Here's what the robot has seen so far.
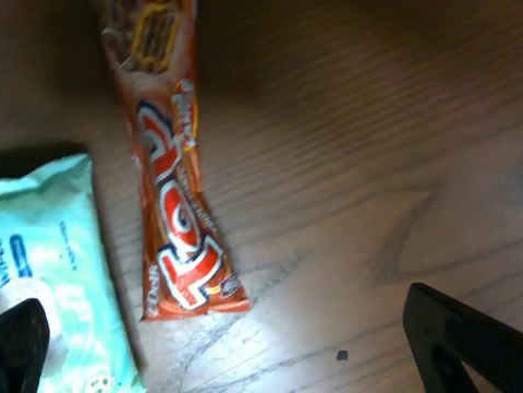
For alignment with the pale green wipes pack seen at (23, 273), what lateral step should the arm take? 3.1 inches left
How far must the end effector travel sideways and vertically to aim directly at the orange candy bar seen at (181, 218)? 0.6 inches left / 0.1 inches up
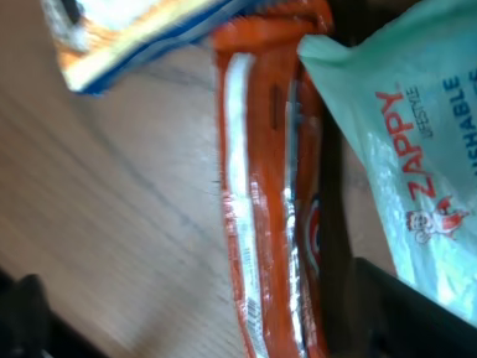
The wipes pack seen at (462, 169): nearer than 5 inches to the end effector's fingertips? yes
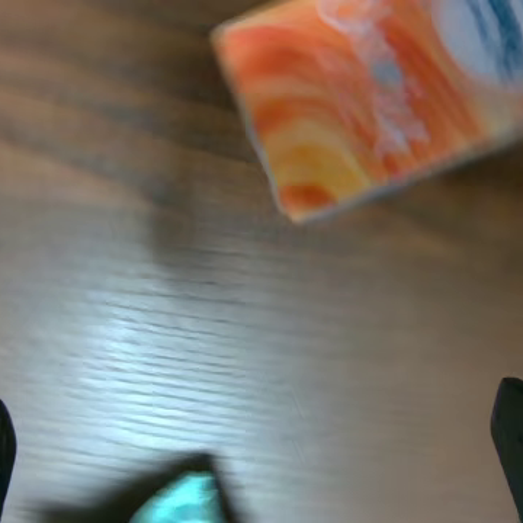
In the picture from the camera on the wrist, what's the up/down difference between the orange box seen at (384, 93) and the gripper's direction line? 2.4 inches up
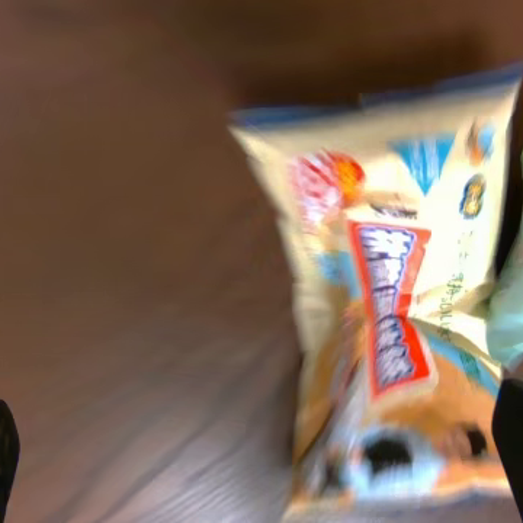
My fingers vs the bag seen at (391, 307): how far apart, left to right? 2.9 inches right
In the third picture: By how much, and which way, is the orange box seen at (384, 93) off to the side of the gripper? 1.3 inches right
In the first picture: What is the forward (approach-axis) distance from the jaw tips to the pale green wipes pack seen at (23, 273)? ~1.7 inches
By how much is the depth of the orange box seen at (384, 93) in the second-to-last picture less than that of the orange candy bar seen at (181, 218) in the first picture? 1.3 inches
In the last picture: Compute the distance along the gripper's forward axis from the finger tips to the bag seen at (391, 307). ~5.1 inches
